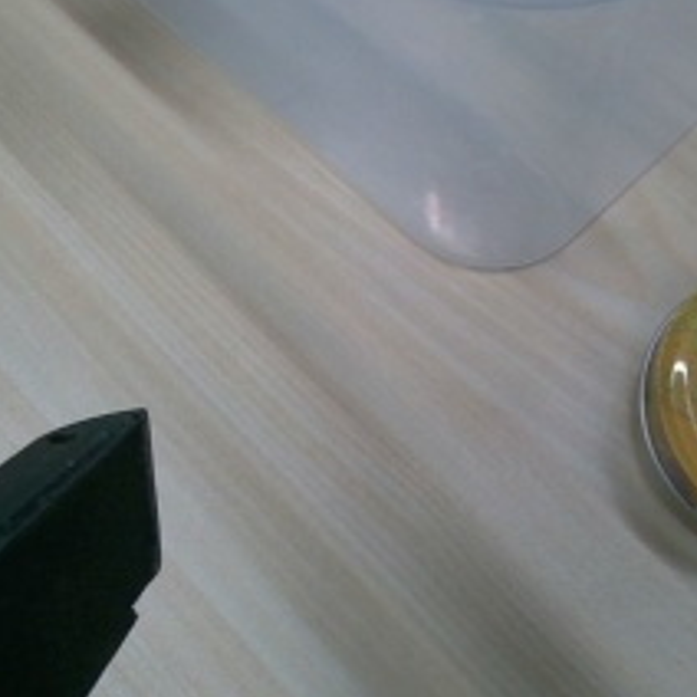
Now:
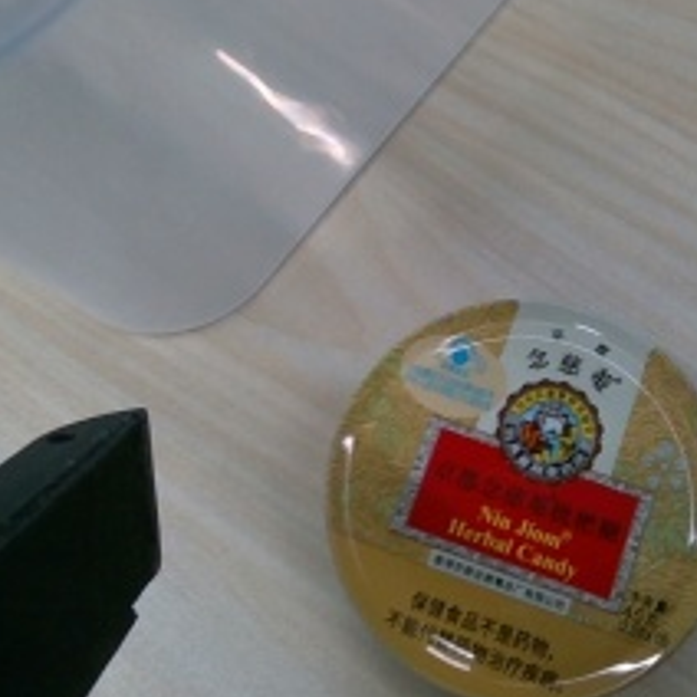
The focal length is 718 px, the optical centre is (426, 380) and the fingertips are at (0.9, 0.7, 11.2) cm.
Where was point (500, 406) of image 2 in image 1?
out of view
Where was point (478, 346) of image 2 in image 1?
out of view
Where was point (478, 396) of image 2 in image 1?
out of view
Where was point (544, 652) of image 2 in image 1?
out of view
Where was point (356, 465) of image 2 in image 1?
[679, 361]
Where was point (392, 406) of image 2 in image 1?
out of view
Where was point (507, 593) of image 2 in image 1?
out of view
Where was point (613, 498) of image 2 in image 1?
out of view
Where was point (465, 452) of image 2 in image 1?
out of view
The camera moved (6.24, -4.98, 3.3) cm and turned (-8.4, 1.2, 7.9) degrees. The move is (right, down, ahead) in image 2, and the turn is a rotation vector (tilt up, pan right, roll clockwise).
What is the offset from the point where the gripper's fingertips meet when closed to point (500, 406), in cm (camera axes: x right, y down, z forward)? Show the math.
Match in image 1: out of view, so can't triangulate
Estimated depth ≈ 12.6 cm
Right of the camera = (x - centre x) × depth / focal length = (500 - 426) × 12.6 / 718 = 1.3 cm
Down from the camera = (y - centre y) × depth / focal length = (406 - 380) × 12.6 / 718 = 0.5 cm
Offset = (right, down, depth) - fingertips = (1.3, 0.5, 12.6) - (0.9, 0.7, 11.2) = (0.4, -0.2, 1.4) cm
Would the fingertips close on that exact spot? maybe
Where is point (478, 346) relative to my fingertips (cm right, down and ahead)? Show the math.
Match in image 1: out of view, so can't triangulate
Estimated depth ≈ 12.9 cm
Right of the camera = (x - centre x) × depth / focal length = (478 - 426) × 12.9 / 718 = 0.9 cm
Down from the camera = (y - centre y) × depth / focal length = (346 - 380) × 12.9 / 718 = -0.6 cm
Offset = (right, down, depth) - fingertips = (0.9, -0.6, 12.9) - (0.9, 0.7, 11.2) = (0.0, -1.3, 1.7) cm
Would the fingertips close on that exact spot? no
